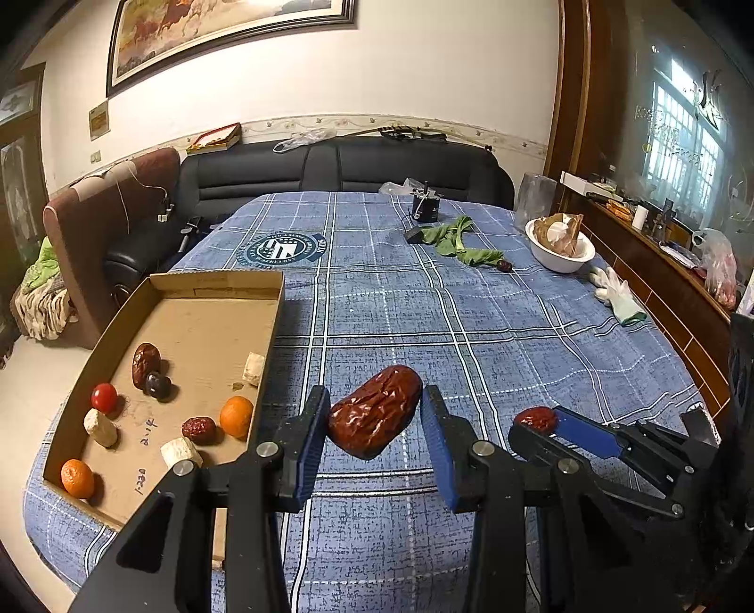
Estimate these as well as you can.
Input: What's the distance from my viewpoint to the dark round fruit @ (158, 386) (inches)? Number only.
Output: 7.9
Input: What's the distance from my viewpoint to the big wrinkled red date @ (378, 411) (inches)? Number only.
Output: 4.0
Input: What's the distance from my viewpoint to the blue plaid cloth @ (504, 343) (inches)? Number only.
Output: 12.2
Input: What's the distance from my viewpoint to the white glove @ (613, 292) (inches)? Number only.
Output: 14.7
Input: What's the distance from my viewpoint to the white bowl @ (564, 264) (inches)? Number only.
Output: 16.8
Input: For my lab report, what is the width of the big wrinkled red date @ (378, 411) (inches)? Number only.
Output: 0.9
